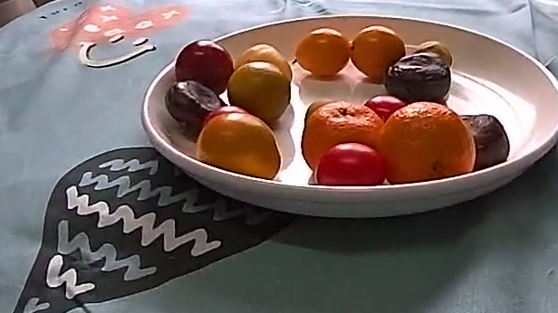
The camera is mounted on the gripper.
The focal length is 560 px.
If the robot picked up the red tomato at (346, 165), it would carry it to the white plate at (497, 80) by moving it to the right in the frame.
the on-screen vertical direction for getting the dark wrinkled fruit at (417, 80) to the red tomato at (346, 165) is down
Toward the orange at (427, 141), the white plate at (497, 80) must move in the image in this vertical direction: down.
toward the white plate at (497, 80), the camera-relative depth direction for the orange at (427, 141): farther
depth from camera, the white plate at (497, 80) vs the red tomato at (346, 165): farther
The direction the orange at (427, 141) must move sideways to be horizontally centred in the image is left.
